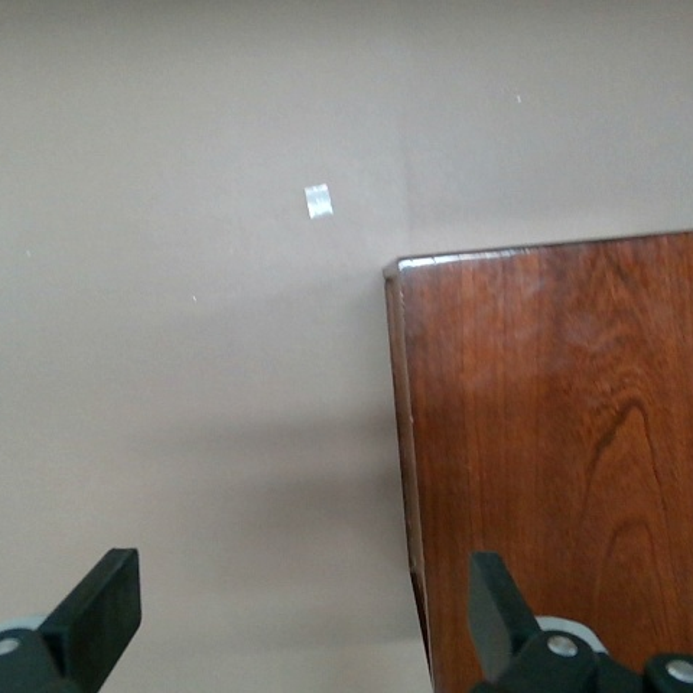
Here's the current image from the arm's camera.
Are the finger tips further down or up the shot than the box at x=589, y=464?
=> In the shot, the finger tips appear further down.
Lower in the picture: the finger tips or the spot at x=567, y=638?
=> In the picture, the spot at x=567, y=638 appears lower than the finger tips.
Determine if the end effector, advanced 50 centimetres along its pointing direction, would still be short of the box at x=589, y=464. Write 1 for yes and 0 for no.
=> 0
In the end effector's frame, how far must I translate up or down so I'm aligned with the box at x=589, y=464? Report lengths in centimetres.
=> Go 3.7 centimetres down.
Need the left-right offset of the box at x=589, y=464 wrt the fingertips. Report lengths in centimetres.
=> From here, 18.6 centimetres right.
